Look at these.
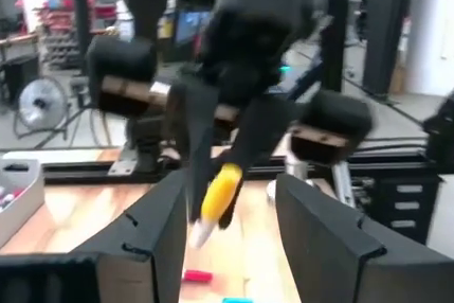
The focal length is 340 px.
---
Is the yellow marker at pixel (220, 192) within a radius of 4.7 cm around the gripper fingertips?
No.
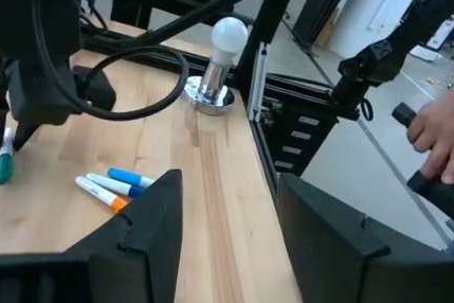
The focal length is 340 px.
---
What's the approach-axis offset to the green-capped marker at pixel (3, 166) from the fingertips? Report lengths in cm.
20.9
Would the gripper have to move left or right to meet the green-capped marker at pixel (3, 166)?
left
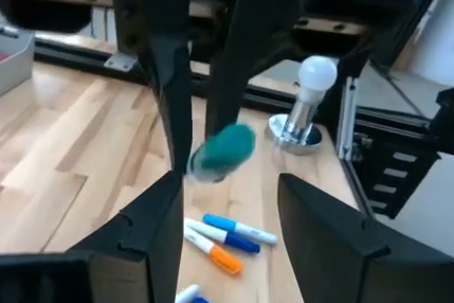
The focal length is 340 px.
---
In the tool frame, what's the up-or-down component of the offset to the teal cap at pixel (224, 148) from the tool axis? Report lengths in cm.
up: 0.3
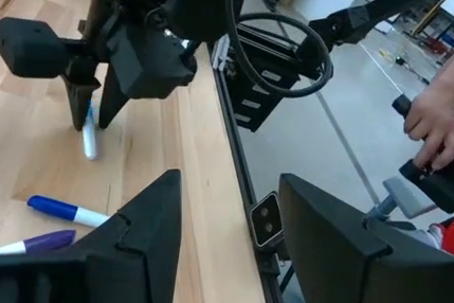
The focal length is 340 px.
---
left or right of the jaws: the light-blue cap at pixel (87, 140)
left
